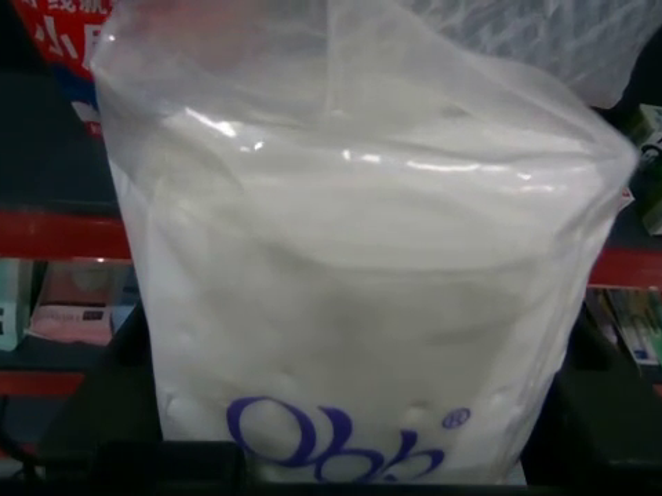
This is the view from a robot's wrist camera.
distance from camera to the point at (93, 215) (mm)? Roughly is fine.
~319 millimeters

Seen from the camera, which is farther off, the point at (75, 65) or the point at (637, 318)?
the point at (637, 318)

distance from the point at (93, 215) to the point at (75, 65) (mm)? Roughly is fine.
~102 millimeters

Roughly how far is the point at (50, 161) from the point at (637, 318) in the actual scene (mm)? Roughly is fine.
~957 millimeters

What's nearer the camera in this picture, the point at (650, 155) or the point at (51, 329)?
the point at (650, 155)

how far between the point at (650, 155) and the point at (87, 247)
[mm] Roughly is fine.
~485 millimeters

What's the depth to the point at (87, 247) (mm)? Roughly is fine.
~328 millimeters

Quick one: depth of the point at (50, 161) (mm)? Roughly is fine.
~331 millimeters

